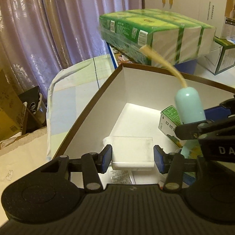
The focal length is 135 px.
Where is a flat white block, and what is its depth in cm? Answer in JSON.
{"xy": [132, 151], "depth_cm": 14.8}
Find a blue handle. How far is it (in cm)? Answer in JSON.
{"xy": [188, 106], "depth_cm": 13.8}
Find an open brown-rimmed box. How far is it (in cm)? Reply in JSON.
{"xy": [93, 101], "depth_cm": 19.3}
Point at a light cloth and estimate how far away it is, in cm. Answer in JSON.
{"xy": [73, 81], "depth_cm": 40.8}
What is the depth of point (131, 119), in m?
0.31
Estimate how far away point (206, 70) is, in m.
0.43
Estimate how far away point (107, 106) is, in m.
0.24
